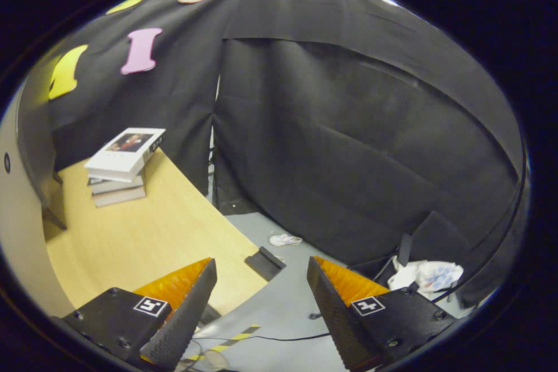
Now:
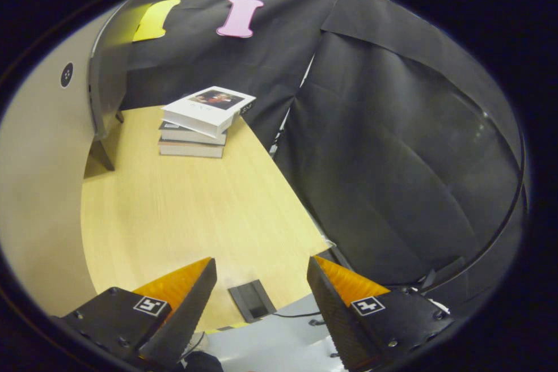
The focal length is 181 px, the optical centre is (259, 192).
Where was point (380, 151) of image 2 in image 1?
[305, 141]
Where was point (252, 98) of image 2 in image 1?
[161, 131]
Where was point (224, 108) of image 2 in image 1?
[134, 151]
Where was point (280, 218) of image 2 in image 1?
[206, 237]
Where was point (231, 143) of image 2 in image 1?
[152, 180]
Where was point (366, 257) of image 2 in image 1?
[336, 241]
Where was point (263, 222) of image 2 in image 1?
[192, 244]
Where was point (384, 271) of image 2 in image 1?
[356, 249]
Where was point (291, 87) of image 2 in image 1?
[207, 104]
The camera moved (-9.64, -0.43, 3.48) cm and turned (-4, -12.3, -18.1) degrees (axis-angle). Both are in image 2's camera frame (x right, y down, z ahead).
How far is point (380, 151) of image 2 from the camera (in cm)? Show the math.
Match in image 1: (305, 141)
Lens distortion: too large to triangulate
Depth by eye ~ 69.3 cm
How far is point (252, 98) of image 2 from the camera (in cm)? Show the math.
Match in image 1: (161, 131)
Lens distortion: too large to triangulate
Depth by eye ~ 47.1 cm
